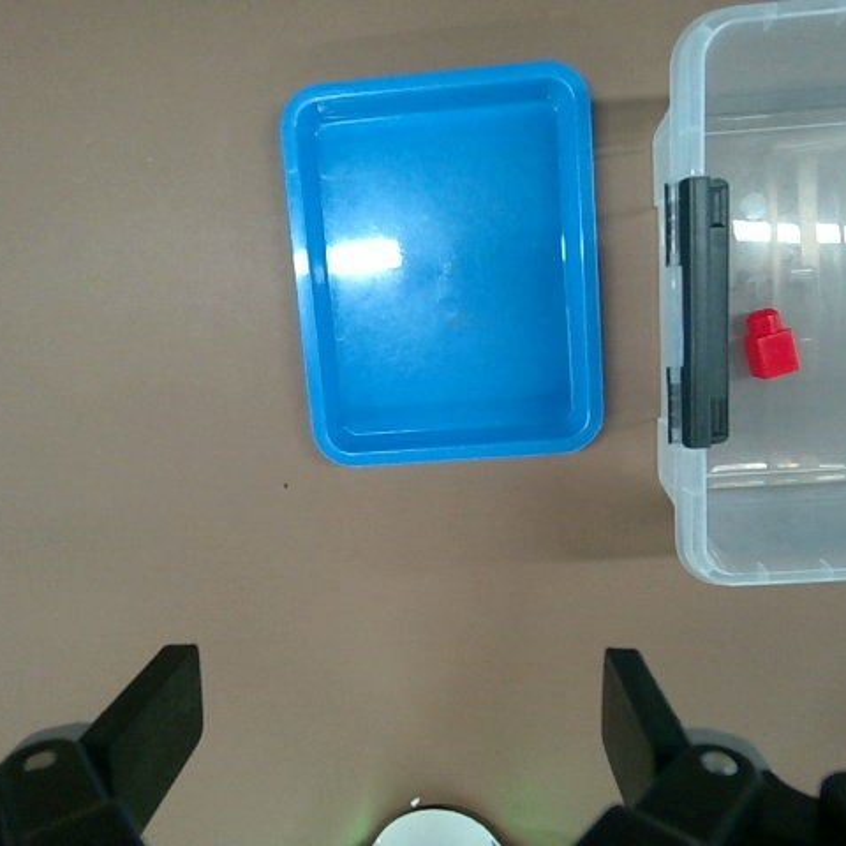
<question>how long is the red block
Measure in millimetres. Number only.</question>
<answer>58</answer>
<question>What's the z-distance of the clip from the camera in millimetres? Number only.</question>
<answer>450</answer>
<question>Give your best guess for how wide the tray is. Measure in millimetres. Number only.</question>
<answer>267</answer>
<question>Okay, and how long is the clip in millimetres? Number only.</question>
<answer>176</answer>
